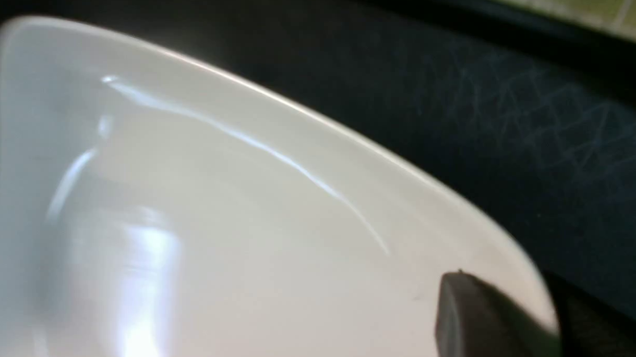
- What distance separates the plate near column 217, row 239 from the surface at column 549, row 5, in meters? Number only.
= 0.14
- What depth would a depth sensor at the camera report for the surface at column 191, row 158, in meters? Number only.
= 0.19
